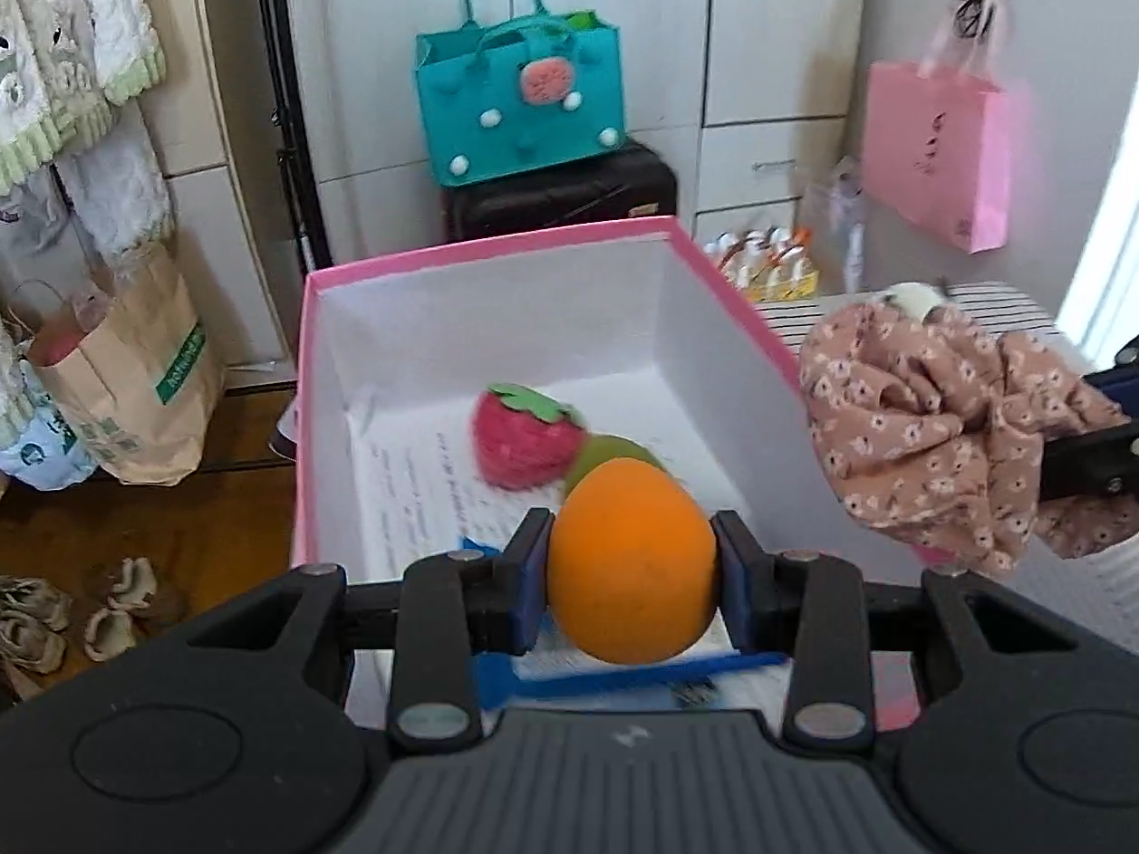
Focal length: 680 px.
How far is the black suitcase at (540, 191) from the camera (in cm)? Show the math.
Physical size: about 35.4 cm
Endpoints: (442, 204), (674, 174)
Size in the image = sqrt((674 - 442)^2 + (204 - 174)^2) = 234 px
Distance = focal length * physical size / size in the image = 680 * 35.4 / 234 = 102.9 cm
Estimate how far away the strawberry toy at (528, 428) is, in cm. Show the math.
Physical size: about 5.3 cm
Endpoints: (503, 488), (543, 395)
Size in the image = sqrt((543 - 503)^2 + (488 - 395)^2) = 101 px
Distance = focal length * physical size / size in the image = 680 * 5.3 / 101 = 35.7 cm
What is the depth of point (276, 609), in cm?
8.4
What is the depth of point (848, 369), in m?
0.167
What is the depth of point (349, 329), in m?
0.341
